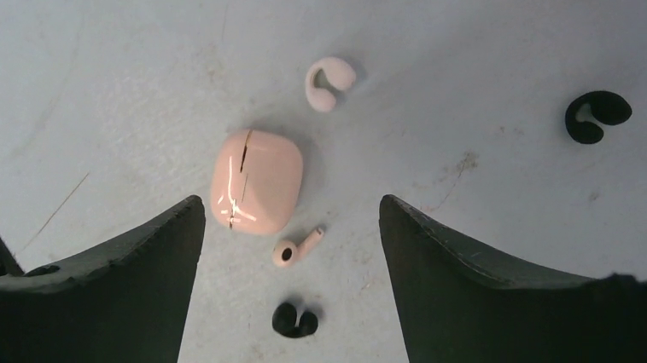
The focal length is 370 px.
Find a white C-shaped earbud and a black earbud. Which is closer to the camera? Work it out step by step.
White C-shaped earbud: at (344, 73), depth ≈ 18.0 cm
Black earbud: at (294, 321), depth ≈ 21.0 cm
Comparison: 18.0 < 21.0
Closer: white C-shaped earbud
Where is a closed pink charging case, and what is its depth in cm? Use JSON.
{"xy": [256, 181], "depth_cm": 18.2}
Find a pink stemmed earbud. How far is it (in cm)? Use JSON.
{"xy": [298, 248], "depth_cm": 20.8}
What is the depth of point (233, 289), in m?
0.220
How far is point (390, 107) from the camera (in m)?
0.193
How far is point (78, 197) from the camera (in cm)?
21.3
